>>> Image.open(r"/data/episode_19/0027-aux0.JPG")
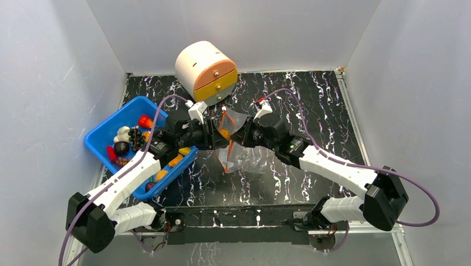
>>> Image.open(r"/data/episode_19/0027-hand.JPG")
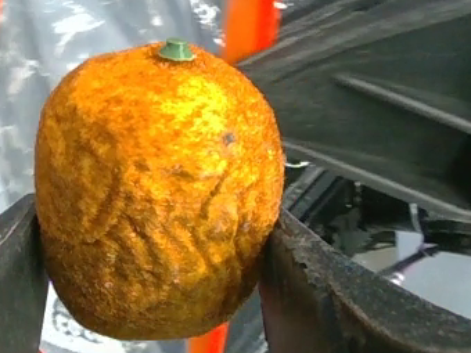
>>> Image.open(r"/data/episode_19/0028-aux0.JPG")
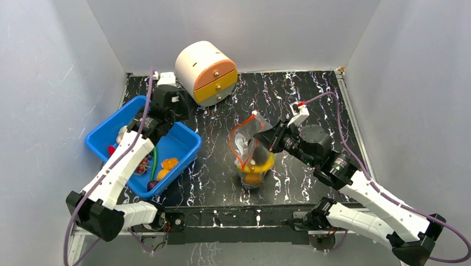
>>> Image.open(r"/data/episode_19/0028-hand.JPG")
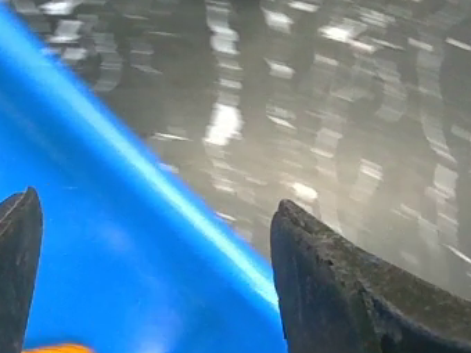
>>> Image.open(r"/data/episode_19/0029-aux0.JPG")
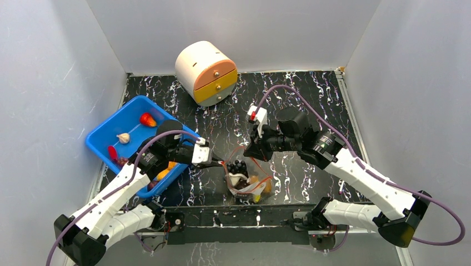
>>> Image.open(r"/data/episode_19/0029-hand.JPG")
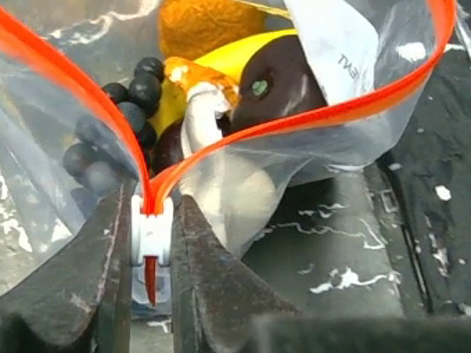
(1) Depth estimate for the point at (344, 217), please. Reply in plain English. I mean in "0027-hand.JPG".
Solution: The point at (344, 217) lies at roughly 22 inches from the camera.
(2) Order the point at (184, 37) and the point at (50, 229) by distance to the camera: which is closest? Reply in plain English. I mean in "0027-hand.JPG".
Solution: For the point at (184, 37) versus the point at (50, 229), closer to the camera is the point at (50, 229).
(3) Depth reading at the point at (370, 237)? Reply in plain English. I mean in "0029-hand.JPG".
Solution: The image puts the point at (370, 237) at a depth of 14 inches.
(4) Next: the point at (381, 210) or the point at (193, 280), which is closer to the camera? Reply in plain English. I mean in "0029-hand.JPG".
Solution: In the depth comparison of the point at (381, 210) and the point at (193, 280), the closer one is the point at (193, 280).
